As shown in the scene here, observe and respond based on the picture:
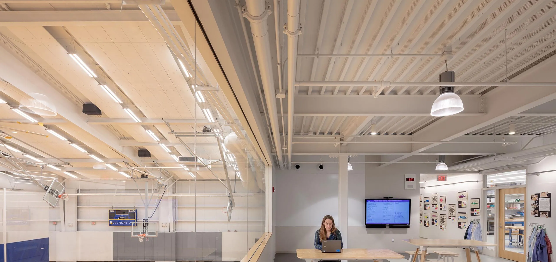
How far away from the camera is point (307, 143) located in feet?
31.7

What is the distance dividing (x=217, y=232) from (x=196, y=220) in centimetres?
66

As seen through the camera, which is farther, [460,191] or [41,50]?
[460,191]

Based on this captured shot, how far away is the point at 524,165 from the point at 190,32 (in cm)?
1254

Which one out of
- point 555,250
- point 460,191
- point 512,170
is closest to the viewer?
point 555,250

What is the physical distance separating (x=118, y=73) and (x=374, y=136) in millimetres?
8620

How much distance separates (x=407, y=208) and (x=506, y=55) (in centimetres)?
1047

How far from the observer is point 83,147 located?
3.94 ft

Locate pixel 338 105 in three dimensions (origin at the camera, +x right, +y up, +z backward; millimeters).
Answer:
(948, 401, -5648)

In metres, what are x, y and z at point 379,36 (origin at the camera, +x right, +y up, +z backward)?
(0.99, 0.92, -3.49)

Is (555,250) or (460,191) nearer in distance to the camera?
(555,250)

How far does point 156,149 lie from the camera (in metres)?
1.61

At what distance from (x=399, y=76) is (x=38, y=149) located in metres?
4.51

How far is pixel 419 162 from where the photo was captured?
479 inches

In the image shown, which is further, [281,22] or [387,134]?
[387,134]

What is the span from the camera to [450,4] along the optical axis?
2955mm

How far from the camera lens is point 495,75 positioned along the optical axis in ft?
15.7

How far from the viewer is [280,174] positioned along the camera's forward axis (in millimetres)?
13805

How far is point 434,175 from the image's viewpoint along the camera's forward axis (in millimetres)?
17547

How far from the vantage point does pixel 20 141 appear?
36.6 inches

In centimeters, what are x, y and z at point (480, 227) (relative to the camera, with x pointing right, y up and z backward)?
(767, -365, -1355)

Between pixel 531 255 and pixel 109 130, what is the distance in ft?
40.1

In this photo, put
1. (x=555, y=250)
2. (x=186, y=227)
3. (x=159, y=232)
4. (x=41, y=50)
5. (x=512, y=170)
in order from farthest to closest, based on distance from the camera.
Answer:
(x=512, y=170)
(x=555, y=250)
(x=186, y=227)
(x=159, y=232)
(x=41, y=50)
